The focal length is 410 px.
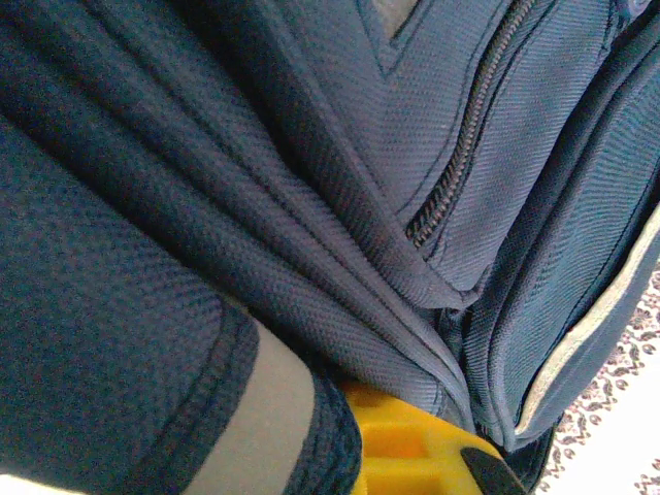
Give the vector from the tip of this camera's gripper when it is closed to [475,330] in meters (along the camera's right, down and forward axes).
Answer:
(0.050, -0.008, 0.042)

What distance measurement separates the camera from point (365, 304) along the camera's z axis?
9.3 centimetres

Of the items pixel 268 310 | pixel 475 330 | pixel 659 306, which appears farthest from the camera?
pixel 659 306

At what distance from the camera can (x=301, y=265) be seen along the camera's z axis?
0.08 m

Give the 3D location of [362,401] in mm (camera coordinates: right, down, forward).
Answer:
(8, 29, 79)

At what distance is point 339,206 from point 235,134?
2.8cm

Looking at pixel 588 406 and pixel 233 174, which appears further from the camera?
pixel 588 406

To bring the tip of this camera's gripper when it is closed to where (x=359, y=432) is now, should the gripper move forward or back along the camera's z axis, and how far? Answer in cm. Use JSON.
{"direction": "back", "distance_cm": 2.9}

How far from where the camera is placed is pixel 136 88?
2.48 inches

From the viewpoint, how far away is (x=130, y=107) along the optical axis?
0.06m

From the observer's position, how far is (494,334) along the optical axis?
0.14 m

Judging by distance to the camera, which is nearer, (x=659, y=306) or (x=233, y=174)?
(x=233, y=174)

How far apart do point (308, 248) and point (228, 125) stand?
2.8 cm

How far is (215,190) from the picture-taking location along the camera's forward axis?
7.1 centimetres

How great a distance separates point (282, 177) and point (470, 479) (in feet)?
0.19

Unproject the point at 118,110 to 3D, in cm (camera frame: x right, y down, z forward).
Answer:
(-3.2, -2.2, 6.3)

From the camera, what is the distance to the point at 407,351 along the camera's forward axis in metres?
0.10

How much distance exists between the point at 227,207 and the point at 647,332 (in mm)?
666

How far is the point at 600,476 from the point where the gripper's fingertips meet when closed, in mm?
631

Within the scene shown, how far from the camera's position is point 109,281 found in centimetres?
5.0

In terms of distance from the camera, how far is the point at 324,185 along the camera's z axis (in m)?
0.09

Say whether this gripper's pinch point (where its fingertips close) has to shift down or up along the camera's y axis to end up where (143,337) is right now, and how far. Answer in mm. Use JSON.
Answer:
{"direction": "up", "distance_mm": 23}

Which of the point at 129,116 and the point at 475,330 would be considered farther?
the point at 475,330

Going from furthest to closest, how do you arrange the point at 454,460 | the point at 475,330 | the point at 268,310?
the point at 475,330
the point at 268,310
the point at 454,460

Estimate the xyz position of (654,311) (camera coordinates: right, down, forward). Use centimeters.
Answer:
(44.9, 8.3, 54.4)

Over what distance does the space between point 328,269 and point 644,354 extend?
638 millimetres
